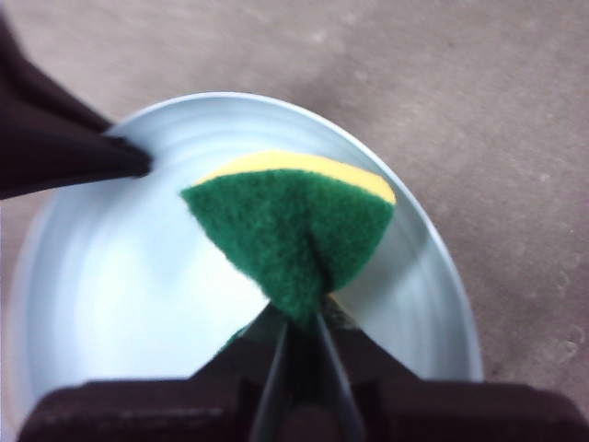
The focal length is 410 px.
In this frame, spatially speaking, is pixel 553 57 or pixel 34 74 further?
pixel 553 57

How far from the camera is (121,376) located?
0.216 meters

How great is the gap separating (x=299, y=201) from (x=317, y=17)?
367mm

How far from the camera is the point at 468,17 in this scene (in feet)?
1.306

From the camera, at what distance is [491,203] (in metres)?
0.327

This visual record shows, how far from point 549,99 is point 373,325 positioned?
0.865ft

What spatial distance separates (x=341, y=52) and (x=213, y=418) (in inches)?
15.64

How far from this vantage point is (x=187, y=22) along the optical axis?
0.453m

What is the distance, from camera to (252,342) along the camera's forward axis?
3.74 inches

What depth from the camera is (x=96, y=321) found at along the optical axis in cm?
21.6

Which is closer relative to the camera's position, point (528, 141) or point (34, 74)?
point (34, 74)

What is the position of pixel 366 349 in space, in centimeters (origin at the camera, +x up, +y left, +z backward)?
(-2.9, -1.5, -9.3)

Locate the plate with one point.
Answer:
(139,294)

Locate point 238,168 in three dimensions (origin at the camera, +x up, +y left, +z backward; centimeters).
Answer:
(2.1, 2.6, -17.3)

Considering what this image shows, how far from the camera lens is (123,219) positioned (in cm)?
22.1

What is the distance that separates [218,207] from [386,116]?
11.18 inches

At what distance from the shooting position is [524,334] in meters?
0.288

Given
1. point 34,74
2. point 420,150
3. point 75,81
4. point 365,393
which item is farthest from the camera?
point 75,81
